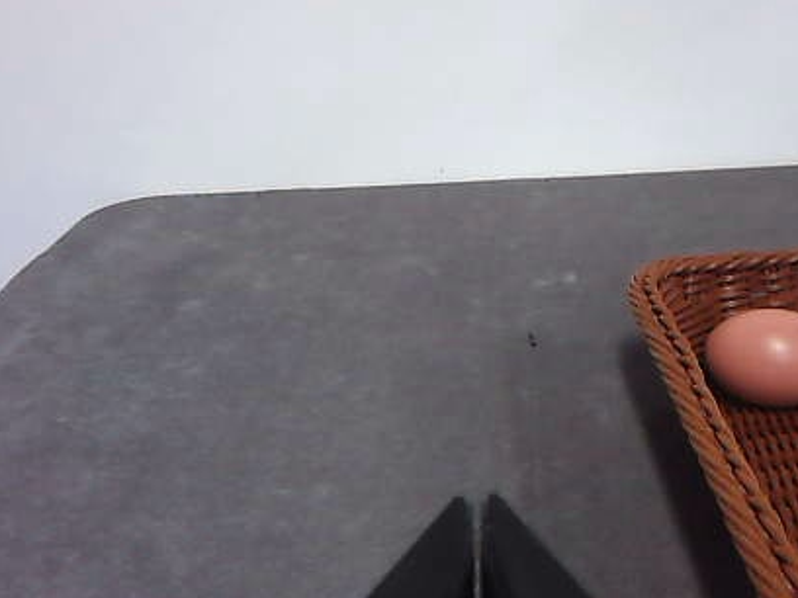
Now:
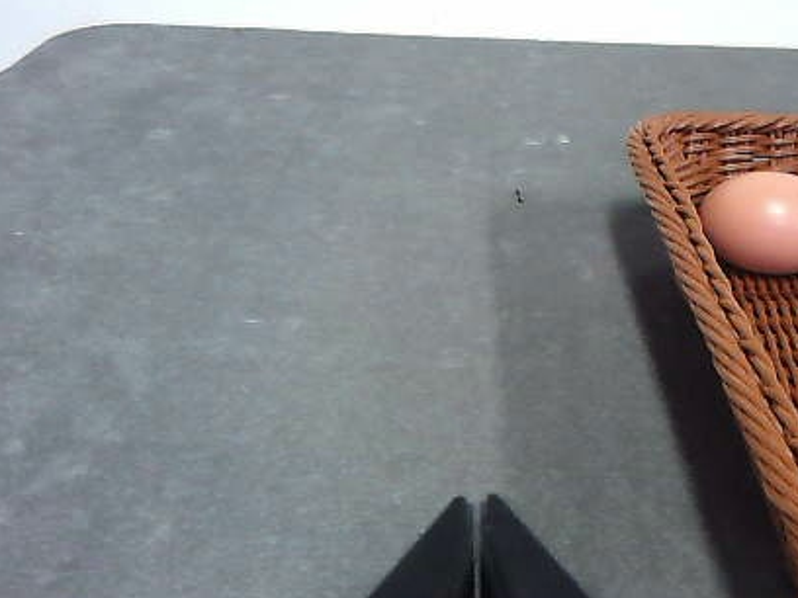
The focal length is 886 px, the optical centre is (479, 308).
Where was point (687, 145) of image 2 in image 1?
[686, 287]
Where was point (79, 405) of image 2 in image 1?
[124, 594]
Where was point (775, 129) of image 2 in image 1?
[769, 266]
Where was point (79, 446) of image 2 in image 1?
out of view
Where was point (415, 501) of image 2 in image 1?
out of view
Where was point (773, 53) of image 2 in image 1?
[766, 173]
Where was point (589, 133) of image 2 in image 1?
[595, 270]
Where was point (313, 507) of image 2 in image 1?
out of view
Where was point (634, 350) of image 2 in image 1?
[654, 495]
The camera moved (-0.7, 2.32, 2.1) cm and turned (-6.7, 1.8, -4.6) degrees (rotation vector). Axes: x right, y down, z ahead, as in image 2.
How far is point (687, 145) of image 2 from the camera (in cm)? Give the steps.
Match in image 1: (686, 287)
Lens distortion: small
Without the rotation = (686, 287) rotated by (6.7, -1.8, 4.6) degrees = (664, 199)
Parallax in y = 199 - 145 = 54 px
Pixels from centre = 199 - 308 = -109 px
Depth = (focal length * move down - pixels from centre * move ahead) / parallax = (886 * 2.32 - (-109) * 2.1) / 54 = (2055.52 - (-228.9)) / 54 = 2284.42 / 54 = 42.3 cm
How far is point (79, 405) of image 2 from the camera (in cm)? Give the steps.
Match in image 1: (124, 594)
Lens distortion: small
Without the rotation = (124, 594) rotated by (6.7, -1.8, 4.6) degrees = (84, 457)
Parallax in y = 457 - 405 = 52 px
Pixels from centre = 457 - 308 = 149 px
Depth = (focal length * move down - pixels from centre * move ahead) / parallax = (886 * 2.32 - 149 * 2.1) / 52 = (2055.52 - 312.9) / 52 = 1742.62 / 52 = 33.5 cm
